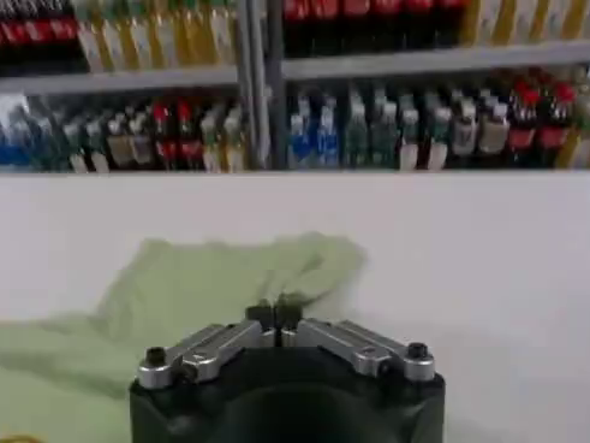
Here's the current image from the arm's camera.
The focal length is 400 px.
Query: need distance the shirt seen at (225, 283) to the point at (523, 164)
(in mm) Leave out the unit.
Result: 1096
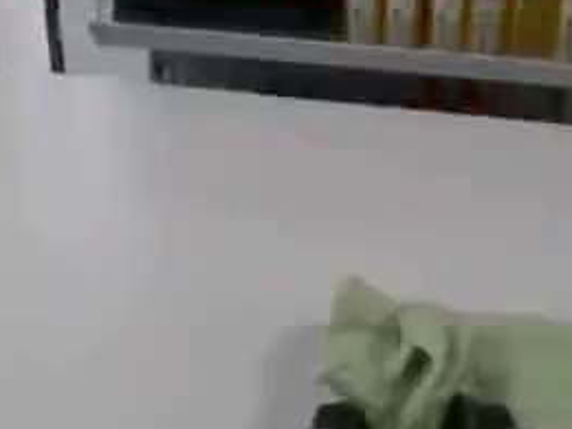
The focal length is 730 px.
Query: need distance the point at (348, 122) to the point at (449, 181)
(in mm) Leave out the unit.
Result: 134
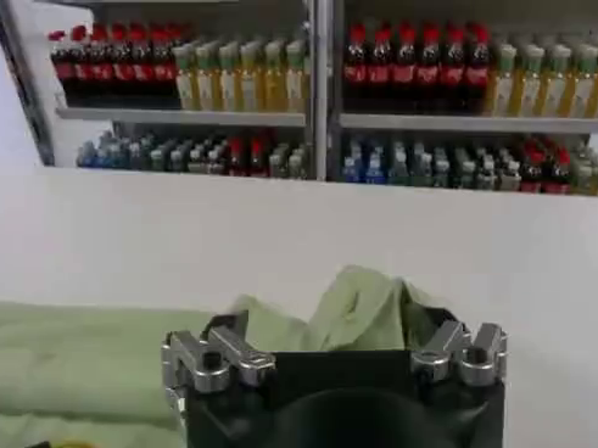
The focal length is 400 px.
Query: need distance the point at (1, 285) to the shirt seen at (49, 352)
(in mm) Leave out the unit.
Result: 131
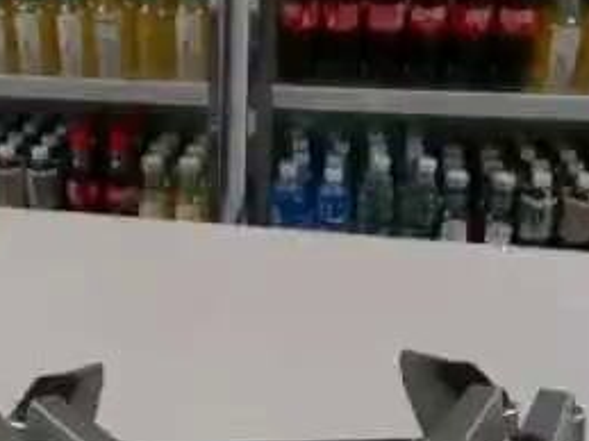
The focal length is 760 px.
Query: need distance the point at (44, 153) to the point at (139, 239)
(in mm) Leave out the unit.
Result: 886
